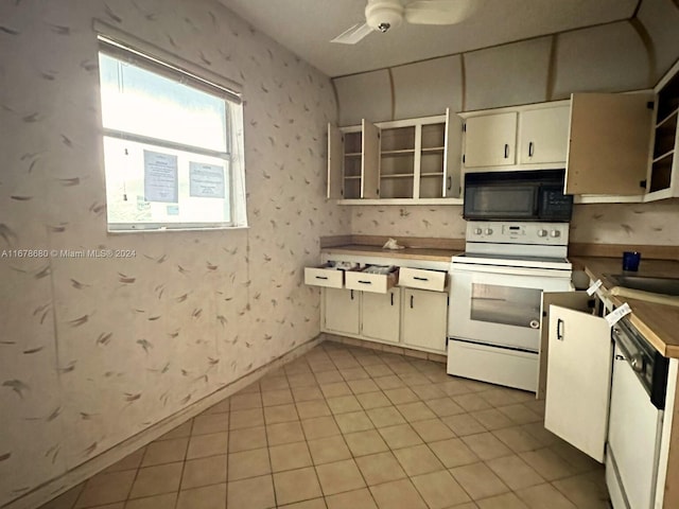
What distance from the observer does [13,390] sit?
54.7 inches

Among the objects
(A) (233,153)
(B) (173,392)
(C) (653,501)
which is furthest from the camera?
(A) (233,153)

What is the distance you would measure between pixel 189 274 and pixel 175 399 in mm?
741

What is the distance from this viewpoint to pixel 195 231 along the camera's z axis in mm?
2115

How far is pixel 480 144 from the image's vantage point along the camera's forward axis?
287cm

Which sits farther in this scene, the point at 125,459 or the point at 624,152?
the point at 624,152

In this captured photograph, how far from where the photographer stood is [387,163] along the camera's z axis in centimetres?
352

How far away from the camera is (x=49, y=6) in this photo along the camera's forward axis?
143 cm

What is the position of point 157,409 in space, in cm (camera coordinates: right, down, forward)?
(-102, 87, 196)

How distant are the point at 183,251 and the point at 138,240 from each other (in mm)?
279

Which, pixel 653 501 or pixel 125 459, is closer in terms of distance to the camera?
pixel 653 501

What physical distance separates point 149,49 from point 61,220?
3.22ft

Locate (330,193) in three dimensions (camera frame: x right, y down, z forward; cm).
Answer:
(-8, -56, 322)

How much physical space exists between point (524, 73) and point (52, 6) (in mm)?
2953

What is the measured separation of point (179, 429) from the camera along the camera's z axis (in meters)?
2.05

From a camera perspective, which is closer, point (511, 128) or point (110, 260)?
point (110, 260)

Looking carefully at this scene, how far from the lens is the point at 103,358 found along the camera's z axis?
1.68 metres

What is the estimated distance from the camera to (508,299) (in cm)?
255

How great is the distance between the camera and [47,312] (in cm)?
147

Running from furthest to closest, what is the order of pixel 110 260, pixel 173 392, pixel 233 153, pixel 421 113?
pixel 421 113, pixel 233 153, pixel 173 392, pixel 110 260

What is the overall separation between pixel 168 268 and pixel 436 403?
191 centimetres

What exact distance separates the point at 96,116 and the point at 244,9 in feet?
4.00

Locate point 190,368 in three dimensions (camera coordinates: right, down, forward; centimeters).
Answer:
(-91, 70, 214)
